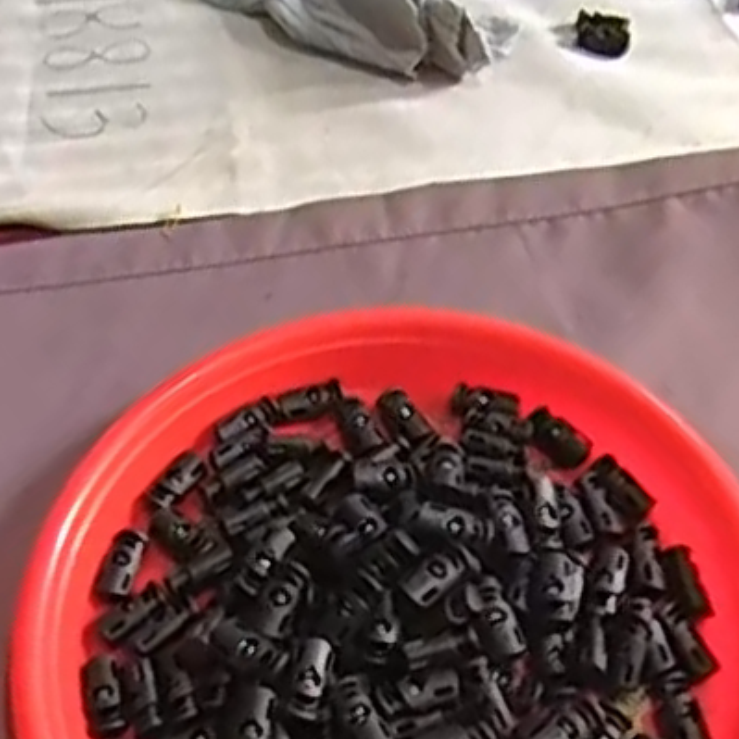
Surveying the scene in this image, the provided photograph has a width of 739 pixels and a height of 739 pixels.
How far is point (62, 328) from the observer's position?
1.626 feet

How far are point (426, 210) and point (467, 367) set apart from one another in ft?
0.335

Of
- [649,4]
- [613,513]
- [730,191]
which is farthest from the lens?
[649,4]

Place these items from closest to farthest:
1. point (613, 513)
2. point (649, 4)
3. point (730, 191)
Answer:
point (613, 513)
point (730, 191)
point (649, 4)

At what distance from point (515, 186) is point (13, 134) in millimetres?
267

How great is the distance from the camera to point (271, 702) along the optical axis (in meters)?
0.368

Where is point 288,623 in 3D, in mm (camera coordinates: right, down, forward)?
(-28, 88, 387)

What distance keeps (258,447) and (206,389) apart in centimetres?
3.2

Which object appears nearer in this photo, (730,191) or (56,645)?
(56,645)

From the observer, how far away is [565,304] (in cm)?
49.5

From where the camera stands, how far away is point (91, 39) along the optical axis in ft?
2.080

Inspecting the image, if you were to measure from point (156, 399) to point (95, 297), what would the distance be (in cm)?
9.2

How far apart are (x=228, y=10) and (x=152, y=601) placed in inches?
15.06

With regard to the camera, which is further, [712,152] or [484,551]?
[712,152]

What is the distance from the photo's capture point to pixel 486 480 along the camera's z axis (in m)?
0.424

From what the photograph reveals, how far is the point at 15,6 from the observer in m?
0.648

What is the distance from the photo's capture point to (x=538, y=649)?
0.385 metres

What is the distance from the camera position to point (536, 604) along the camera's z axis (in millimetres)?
391

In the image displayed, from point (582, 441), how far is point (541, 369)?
3.3 cm

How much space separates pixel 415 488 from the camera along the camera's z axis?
418 mm

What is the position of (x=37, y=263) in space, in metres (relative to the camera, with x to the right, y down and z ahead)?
(-0.156, -0.050, 0.516)

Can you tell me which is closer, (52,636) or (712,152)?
(52,636)

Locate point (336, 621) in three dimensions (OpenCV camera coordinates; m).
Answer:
(-0.012, 0.087, 0.384)
